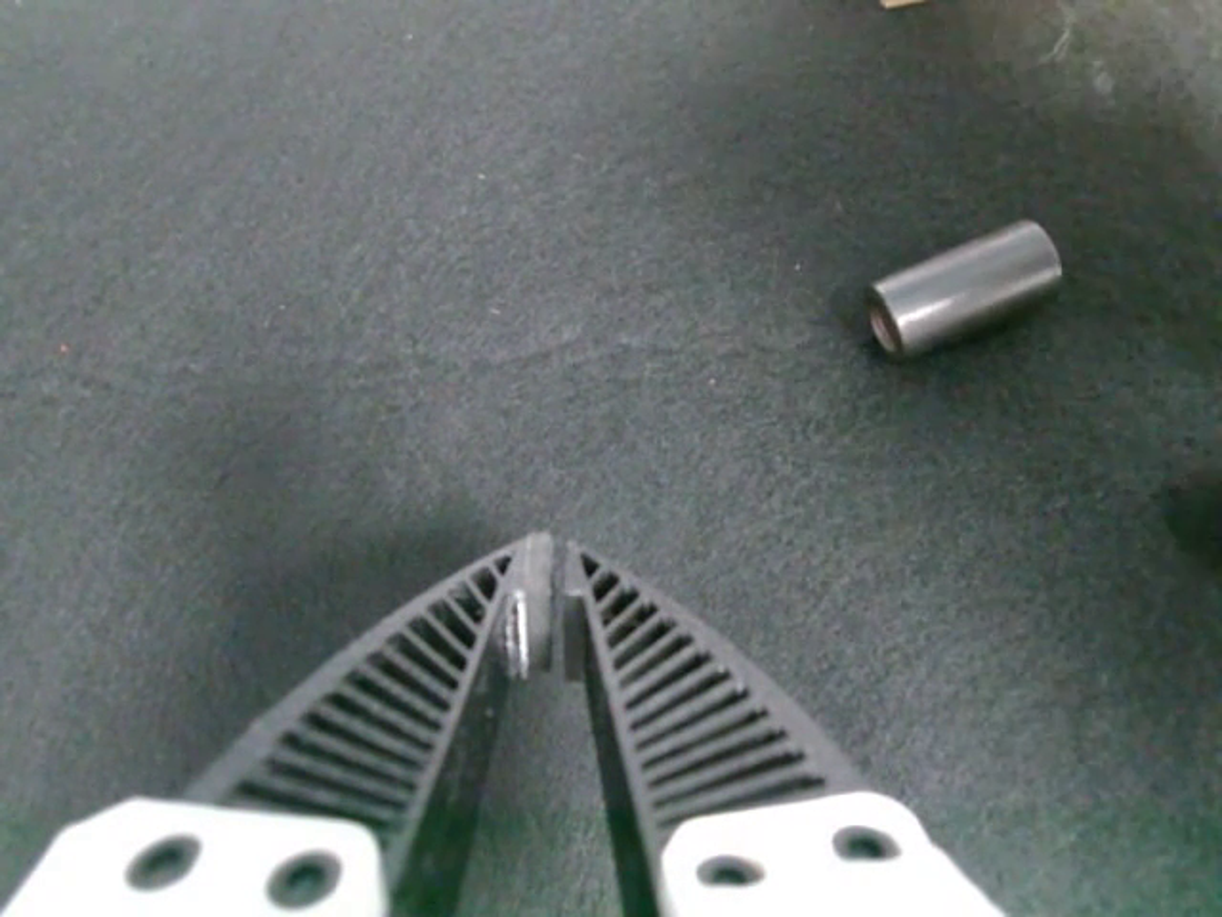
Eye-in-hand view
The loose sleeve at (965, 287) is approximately 1.7 centimeters in width.
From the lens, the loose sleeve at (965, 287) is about 17.1 centimeters away.
